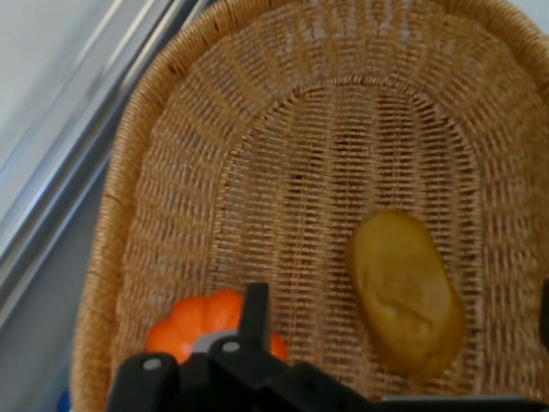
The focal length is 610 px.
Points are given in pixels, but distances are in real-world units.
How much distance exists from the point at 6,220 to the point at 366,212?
274mm

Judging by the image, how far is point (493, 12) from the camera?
35.1 cm

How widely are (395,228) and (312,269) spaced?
0.224 ft

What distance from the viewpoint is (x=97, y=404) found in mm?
334

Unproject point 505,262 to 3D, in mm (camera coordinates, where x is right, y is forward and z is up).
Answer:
(131, 346, -32)

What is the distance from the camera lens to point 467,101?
394mm

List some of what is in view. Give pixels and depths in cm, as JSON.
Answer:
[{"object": "brownish-yellow potato", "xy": [403, 290], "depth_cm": 32.4}, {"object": "basket", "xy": [147, 173], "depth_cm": 39.5}, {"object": "pumpkin", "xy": [194, 326], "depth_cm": 33.9}]

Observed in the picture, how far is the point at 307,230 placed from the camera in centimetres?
39.9

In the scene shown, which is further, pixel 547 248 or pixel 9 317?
pixel 9 317

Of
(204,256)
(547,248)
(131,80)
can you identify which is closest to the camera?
(547,248)

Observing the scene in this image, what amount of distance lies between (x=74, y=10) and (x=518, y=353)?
0.449m

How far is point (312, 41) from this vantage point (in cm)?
42.1

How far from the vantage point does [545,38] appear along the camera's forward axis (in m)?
0.331

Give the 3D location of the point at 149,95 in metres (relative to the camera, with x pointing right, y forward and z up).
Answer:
(-0.081, 0.394, 0.072)

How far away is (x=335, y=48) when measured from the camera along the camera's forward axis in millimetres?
422

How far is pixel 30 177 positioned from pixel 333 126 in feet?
0.790

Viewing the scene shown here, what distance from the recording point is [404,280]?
1.071ft

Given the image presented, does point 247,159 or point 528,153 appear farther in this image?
point 247,159
